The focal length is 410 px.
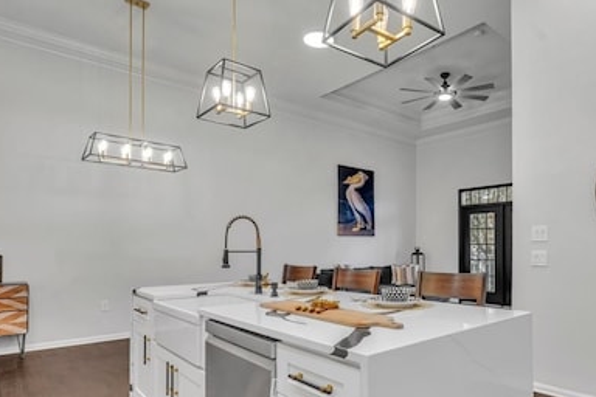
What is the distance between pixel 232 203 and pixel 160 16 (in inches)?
94.1

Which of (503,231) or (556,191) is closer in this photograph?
(556,191)

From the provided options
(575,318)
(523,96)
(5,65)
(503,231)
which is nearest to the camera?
(575,318)

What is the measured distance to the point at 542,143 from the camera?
2.94 metres

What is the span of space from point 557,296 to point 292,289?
191cm

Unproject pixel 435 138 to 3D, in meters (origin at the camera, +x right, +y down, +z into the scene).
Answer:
(2.72, -1.14, 7.91)

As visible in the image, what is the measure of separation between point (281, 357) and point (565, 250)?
7.91 ft

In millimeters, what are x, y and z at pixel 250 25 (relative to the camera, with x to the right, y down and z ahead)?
(-440, -1747, 4562)

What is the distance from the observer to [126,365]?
3.89 m

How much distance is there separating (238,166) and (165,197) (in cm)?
111

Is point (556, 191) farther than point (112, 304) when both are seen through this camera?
No

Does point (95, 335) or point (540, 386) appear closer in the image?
point (540, 386)

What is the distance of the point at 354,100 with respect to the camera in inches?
267

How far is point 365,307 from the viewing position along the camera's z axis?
1810 mm

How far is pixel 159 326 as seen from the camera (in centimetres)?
235

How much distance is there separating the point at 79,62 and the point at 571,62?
4901mm

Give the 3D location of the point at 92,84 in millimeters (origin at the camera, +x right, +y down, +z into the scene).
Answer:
(-2244, -1234, 5143)

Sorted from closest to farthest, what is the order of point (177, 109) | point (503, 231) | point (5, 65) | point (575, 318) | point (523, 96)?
point (575, 318)
point (523, 96)
point (5, 65)
point (177, 109)
point (503, 231)

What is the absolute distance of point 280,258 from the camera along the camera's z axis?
247 inches

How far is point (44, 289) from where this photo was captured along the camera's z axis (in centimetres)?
460

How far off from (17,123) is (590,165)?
5252 millimetres

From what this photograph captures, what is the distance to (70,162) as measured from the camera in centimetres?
489

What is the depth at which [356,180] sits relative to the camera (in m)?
7.22
